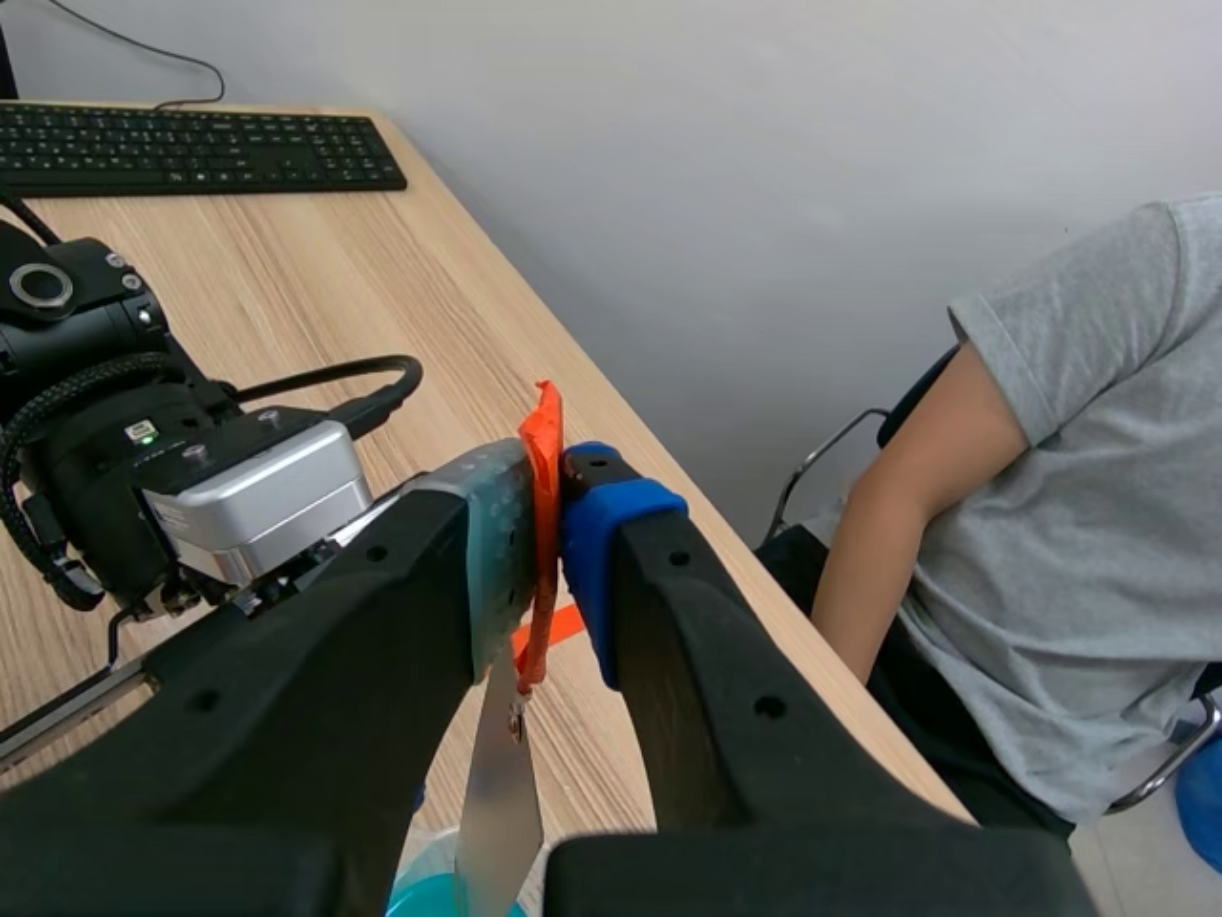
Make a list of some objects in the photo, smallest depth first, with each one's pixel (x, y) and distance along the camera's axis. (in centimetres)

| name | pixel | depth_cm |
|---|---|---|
| blue plastic object | [589, 524] | 10.7 |
| black keyboard | [44, 149] | 60.0 |

